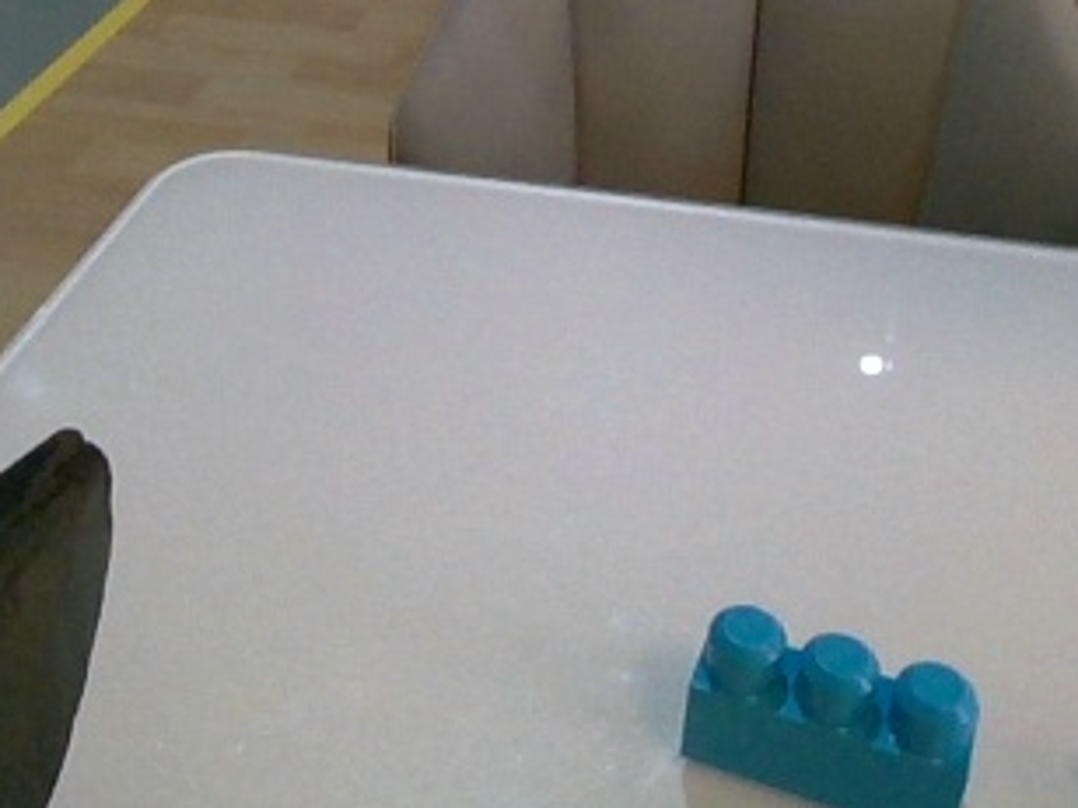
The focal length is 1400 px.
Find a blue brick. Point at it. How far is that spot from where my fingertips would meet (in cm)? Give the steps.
Where the fingertips would meet: pixel (668, 493), depth: about 10.2 cm
Blue brick: pixel (866, 739), depth: about 44.8 cm
Forward = object depth - fingertip depth = 44.8 - 10.2 = 34.6 cm
Right of the fingertips: about 9.4 cm
Down from the fingertips: about 15.3 cm
Total distance = sqrt(forward^2 + right^2 + down^2) = sqrt(34.6^2 + 9.4^2 + 15.3^2) = 39.0 cm
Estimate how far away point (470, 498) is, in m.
0.607
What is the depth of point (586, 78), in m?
0.881
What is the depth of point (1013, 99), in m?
0.824
